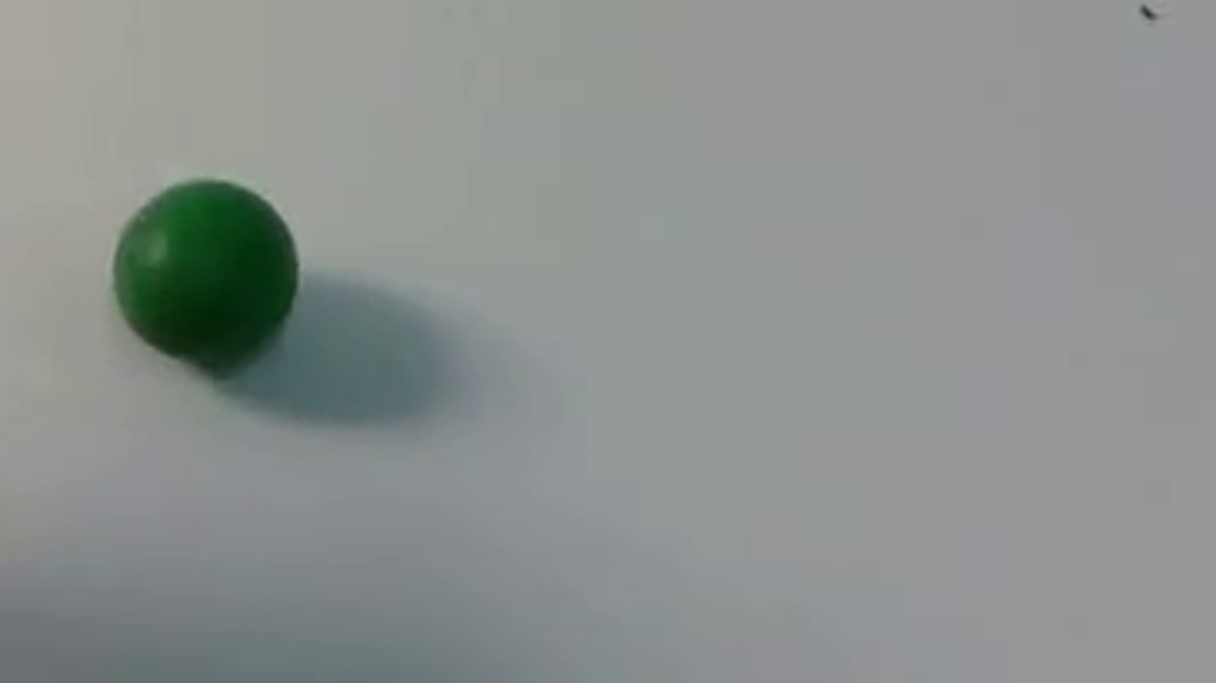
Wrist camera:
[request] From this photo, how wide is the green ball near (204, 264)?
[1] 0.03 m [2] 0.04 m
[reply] 2
